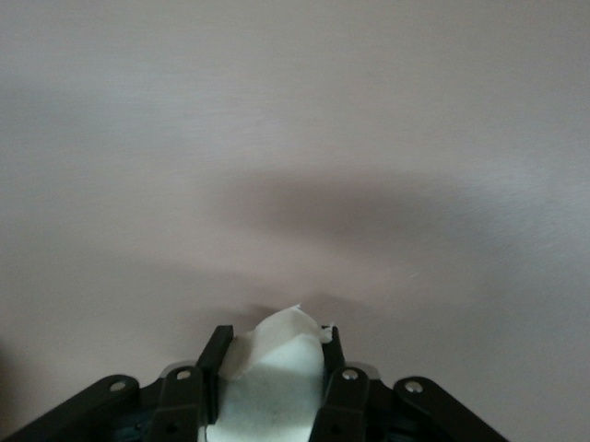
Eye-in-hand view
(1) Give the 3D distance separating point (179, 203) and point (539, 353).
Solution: Around 0.211 m.
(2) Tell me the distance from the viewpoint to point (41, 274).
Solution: Around 0.191 m.
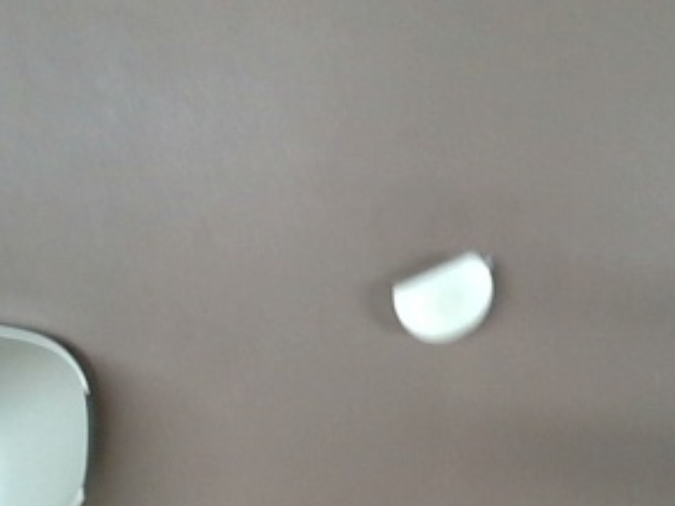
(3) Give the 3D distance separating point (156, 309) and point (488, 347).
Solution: Around 0.220 m.
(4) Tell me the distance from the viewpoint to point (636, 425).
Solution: Around 0.580 m.
